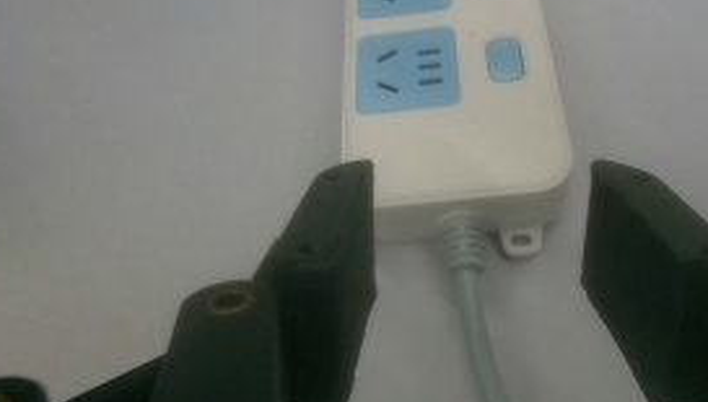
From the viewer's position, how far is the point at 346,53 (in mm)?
197

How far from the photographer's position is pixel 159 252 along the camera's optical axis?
21.3 cm

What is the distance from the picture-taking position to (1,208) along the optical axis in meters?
0.237

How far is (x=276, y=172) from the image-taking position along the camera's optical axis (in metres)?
0.217

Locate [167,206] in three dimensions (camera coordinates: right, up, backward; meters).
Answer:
(-0.068, -0.002, -0.221)

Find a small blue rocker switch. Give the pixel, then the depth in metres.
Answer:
(504, 58), 0.182 metres

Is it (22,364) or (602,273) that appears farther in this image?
(22,364)

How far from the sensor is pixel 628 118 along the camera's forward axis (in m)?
0.195

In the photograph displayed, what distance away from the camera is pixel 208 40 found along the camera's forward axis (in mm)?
257

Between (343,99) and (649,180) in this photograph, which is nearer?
(649,180)

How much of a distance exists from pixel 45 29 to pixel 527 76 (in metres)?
0.230

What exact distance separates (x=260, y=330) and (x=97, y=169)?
7.59 inches

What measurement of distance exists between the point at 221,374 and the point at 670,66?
0.678ft

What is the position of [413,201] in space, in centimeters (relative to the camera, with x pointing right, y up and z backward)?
(1.8, 0.0, -16.8)

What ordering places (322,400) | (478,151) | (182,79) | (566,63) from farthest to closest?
(182,79) → (566,63) → (478,151) → (322,400)

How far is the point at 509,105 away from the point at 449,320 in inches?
2.79

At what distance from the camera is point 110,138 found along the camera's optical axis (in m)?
0.242

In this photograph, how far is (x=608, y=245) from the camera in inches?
3.37
